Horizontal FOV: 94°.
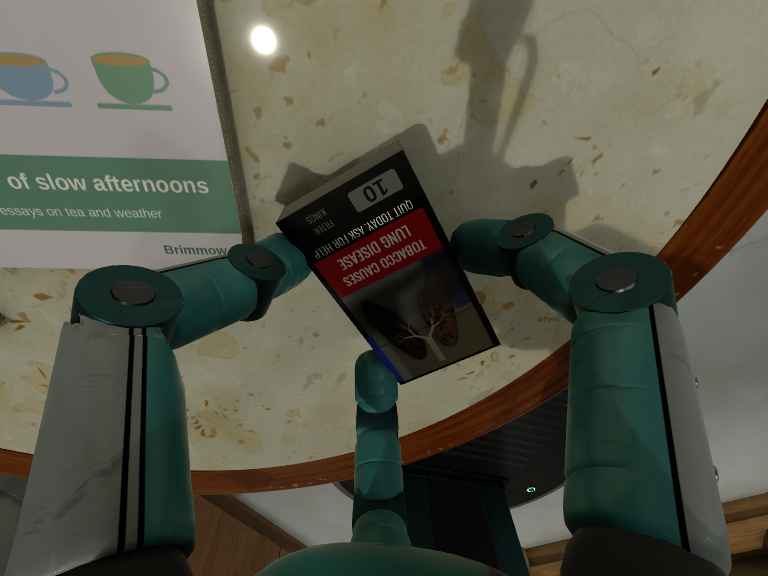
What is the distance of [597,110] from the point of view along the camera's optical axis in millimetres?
148

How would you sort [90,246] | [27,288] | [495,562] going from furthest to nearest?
1. [495,562]
2. [27,288]
3. [90,246]

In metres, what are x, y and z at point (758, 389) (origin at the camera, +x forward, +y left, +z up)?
(0.984, -1.025, -0.278)

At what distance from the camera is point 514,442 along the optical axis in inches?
25.39

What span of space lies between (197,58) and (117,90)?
0.032 metres

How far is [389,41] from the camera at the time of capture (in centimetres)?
13.2

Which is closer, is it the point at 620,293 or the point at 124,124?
the point at 620,293

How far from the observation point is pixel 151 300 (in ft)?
0.240

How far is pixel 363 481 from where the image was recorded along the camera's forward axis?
0.131 meters

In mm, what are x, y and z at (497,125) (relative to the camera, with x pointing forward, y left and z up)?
(149, -47, 68)

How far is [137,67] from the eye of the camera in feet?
0.409

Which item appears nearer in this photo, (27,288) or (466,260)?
(466,260)

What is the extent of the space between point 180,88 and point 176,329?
0.323ft

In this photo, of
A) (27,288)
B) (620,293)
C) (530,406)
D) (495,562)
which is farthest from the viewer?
(495,562)

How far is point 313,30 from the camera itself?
5.08 inches

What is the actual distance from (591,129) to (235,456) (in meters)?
0.304

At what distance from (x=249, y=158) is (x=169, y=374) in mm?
114

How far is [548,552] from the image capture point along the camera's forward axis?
1464mm

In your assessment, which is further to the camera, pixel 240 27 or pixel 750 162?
pixel 750 162

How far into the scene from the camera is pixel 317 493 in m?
1.190

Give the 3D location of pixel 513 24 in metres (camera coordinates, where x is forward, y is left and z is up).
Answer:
(0.130, -0.047, 0.096)

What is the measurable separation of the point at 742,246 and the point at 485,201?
0.880 m

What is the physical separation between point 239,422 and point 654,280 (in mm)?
254
